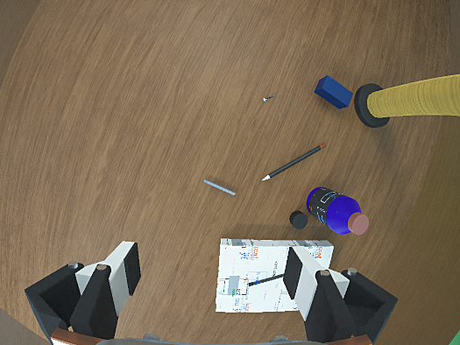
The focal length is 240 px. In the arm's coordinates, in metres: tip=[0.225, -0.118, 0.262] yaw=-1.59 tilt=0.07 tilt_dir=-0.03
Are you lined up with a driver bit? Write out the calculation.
Driver bit: pixel (219, 186)
Spot straight below the gripper: (211, 183)
Offset right in the image ≈ 0.014 m
Offset up in the image ≈ -0.006 m
Image right, in the arm's axes = (cos(yaw), sin(yaw)) = (cos(-1.59), sin(-1.59)) = (-0.019, -1.000)
Image up, in the arm's axes = (-sin(yaw), cos(yaw)) = (1.000, -0.019)
Move = offset right * image right + offset up * image up = 0.014 * (-0.019, -1.000) + (-0.006) * (1.000, -0.019) = (-0.006, -0.014) m
Target = tip + move = (0.225, -0.118) + (-0.006, -0.014) = (0.219, -0.132) m
Length of the move = sqrt((-0.006)^2 + (-0.014)^2) = 0.015 m
Lined up (within 0.02 m)? 0.015 < 0.02, so yes
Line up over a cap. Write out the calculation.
Cap: pixel (298, 220)
Spot straight below the gripper: (211, 183)
Offset right in the image ≈ 0.159 m
Offset up in the image ≈ -0.060 m
Image right, in the arm's axes = (cos(yaw), sin(yaw)) = (cos(-1.59), sin(-1.59)) = (-0.019, -1.000)
Image up, in the arm's axes = (-sin(yaw), cos(yaw)) = (1.000, -0.019)
Move = offset right * image right + offset up * image up = 0.159 * (-0.019, -1.000) + (-0.060) * (1.000, -0.019) = (-0.063, -0.158) m
Target = tip + move = (0.225, -0.118) + (-0.063, -0.158) = (0.162, -0.276) m
Length of the move = sqrt((-0.063)^2 + (-0.158)^2) = 0.170 m
Lined up before moving (within 0.02 m)? 0.170 >= 0.02, so no
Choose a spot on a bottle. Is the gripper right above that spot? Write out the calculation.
Bottle: pixel (336, 211)
Spot straight below the gripper: (211, 183)
Offset right in the image ≈ 0.186 m
Offset up in the image ≈ -0.019 m
Image right, in the arm's axes = (cos(yaw), sin(yaw)) = (cos(-1.59), sin(-1.59)) = (-0.019, -1.000)
Image up, in the arm's axes = (-sin(yaw), cos(yaw)) = (1.000, -0.019)
Move = offset right * image right + offset up * image up = 0.186 * (-0.019, -1.000) + (-0.019) * (1.000, -0.019) = (-0.023, -0.186) m
Target = tip + move = (0.225, -0.118) + (-0.023, -0.186) = (0.202, -0.304) m
Length of the move = sqrt((-0.023)^2 + (-0.186)^2) = 0.187 m
Lined up (within 0.02 m)? 0.187 >= 0.02, so no
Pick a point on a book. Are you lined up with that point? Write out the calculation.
Book: pixel (259, 266)
Spot straight below the gripper: (211, 183)
Offset right in the image ≈ 0.094 m
Offset up in the image ≈ -0.147 m
Image right, in the arm's axes = (cos(yaw), sin(yaw)) = (cos(-1.59), sin(-1.59)) = (-0.019, -1.000)
Image up, in the arm's axes = (-sin(yaw), cos(yaw)) = (1.000, -0.019)
Move = offset right * image right + offset up * image up = 0.094 * (-0.019, -1.000) + (-0.147) * (1.000, -0.019) = (-0.149, -0.091) m
Target = tip + move = (0.225, -0.118) + (-0.149, -0.091) = (0.076, -0.209) m
Length of the move = sqrt((-0.149)^2 + (-0.091)^2) = 0.175 m
Lined up (within 0.02 m)? 0.175 >= 0.02, so no
